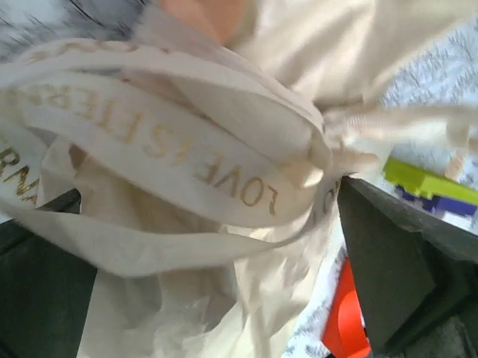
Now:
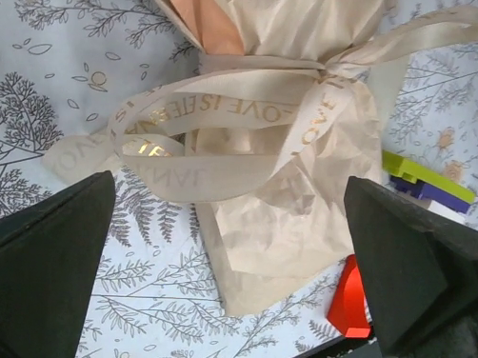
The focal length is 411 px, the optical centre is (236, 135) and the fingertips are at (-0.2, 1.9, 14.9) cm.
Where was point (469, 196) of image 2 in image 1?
[477, 198]
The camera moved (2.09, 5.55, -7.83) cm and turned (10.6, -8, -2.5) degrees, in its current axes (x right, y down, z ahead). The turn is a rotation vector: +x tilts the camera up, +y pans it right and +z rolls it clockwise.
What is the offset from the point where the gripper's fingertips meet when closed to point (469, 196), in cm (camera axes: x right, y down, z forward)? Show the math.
In image 1: (477, 198)
Lens distortion: small
Corrected for the turn = (477, 198) rotated by (-10.6, 8, 2.5) degrees = (572, 304)
Shift in y = 304 - 196 = 108 px
Pixels from centre = 304 - 135 = 169 px
Depth = (focal length · move down - pixels from centre · move ahead) / shift = (411 · 5.55 - 169 · (-7.83)) / 108 = (2281.05 - (-1323.27)) / 108 = 3604.32 / 108 = 33.4 cm
Right of the camera ≈ 19.2 cm
Down from the camera ≈ 5.0 cm
From the fingertips = (right, down, depth) - fingertips = (19.2, 5.0, 33.4) - (-0.2, 1.9, 14.9) = (19.4, 3.1, 18.5) cm
Between the fingers? no
